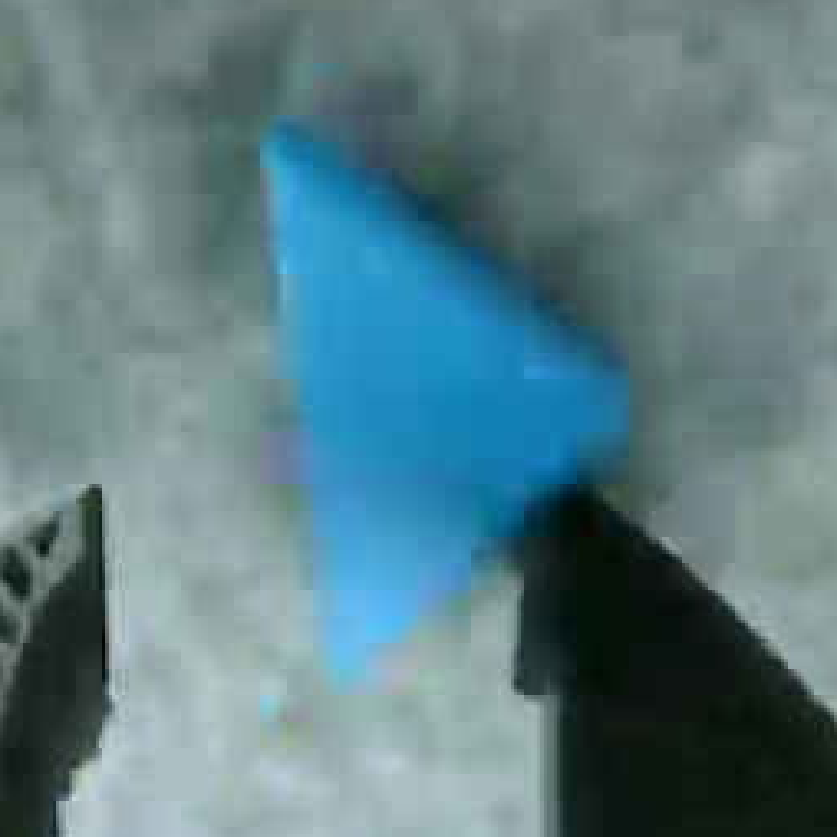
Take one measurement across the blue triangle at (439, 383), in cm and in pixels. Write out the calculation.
Real span ~ 2.3 cm
Edges: (293, 403), (617, 360)
Span in the image = sqrt((617 - 293)**2 + (403 - 360)**2) = 327 px
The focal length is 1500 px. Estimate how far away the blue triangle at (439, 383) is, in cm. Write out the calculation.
Depth = focal length * real span / span in the image = 1500 * 2.3 / 327 = 10.6 cm
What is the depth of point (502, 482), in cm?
11.0
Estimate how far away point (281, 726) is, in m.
0.126
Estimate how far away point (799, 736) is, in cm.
8.7
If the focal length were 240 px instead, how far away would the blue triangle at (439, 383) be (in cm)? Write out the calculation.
Depth = focal length * real span / span in the image = 240 * 2.3 / 327 = 1.7 cm
